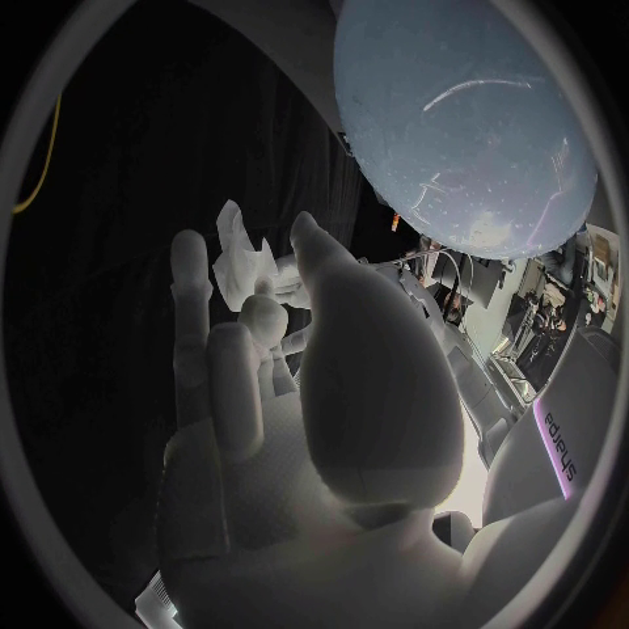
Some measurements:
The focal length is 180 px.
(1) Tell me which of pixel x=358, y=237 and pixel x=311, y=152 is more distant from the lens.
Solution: Pixel x=358, y=237
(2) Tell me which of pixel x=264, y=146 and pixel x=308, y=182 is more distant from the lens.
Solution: Pixel x=308, y=182
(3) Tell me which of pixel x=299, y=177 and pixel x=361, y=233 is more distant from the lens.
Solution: Pixel x=361, y=233
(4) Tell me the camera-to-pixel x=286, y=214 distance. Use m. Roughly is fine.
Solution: Approx. 0.87 m
